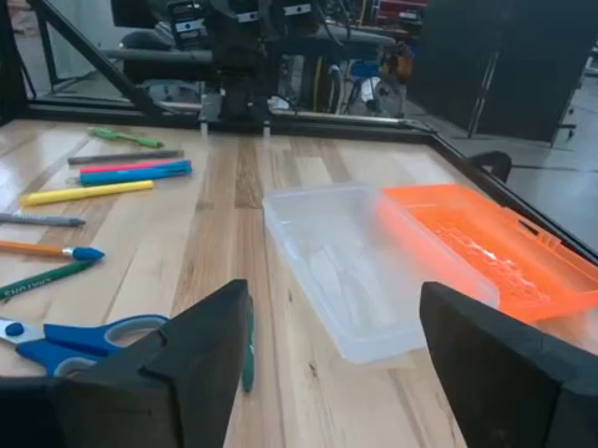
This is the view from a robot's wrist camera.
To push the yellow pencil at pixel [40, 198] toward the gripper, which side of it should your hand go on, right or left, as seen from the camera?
left
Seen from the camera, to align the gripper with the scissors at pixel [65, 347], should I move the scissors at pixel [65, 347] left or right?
right
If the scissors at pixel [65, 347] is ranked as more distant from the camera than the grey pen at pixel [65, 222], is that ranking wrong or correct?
wrong
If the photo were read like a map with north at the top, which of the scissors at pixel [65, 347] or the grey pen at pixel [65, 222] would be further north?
the grey pen
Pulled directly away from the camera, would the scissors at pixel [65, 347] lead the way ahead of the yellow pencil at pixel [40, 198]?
no
